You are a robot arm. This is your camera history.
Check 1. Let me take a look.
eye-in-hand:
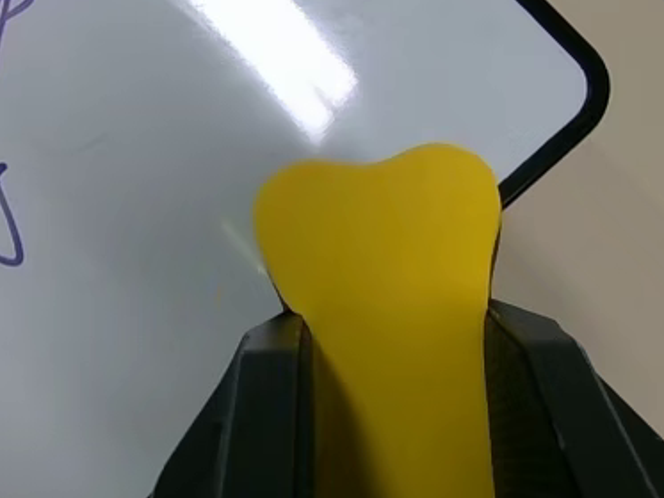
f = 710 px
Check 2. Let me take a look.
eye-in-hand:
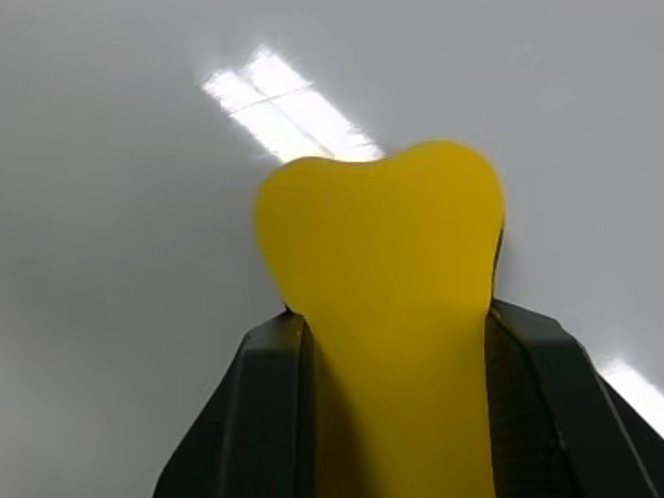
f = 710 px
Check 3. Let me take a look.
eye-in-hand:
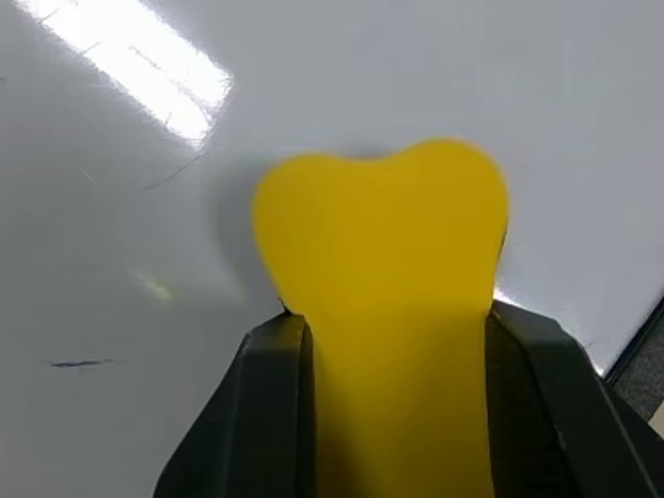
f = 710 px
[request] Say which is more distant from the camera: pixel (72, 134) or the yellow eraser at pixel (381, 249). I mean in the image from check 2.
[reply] I think pixel (72, 134).
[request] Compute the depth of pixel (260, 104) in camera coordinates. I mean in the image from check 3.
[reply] That's 11.2 centimeters.
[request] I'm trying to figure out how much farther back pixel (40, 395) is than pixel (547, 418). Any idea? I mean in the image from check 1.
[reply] Close to 10.6 centimeters.
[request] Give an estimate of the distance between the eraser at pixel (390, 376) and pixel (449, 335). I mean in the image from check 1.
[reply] It's about 1.0 centimeters.
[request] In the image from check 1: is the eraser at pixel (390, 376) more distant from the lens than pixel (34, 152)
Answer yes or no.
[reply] No
